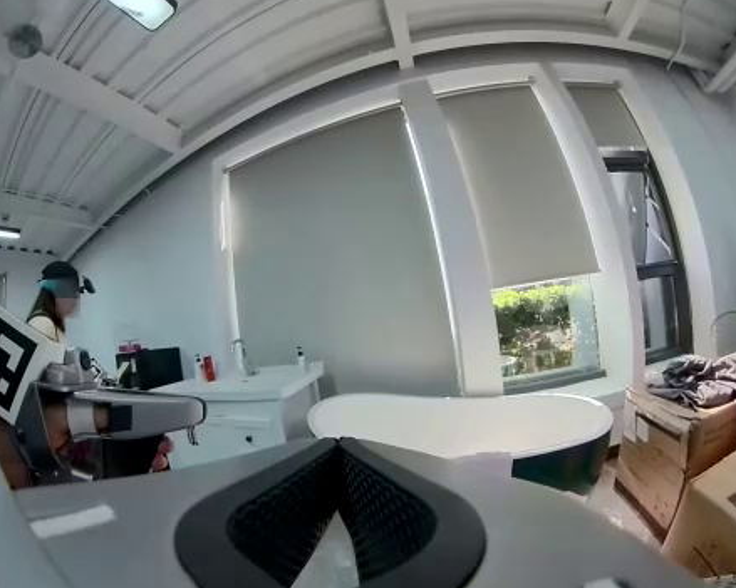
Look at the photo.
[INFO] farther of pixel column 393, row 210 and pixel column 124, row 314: pixel column 124, row 314
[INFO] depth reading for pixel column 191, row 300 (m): 1.76
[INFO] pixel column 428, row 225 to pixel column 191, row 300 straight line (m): 1.86
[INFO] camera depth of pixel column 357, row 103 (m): 1.62
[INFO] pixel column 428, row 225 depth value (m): 1.57
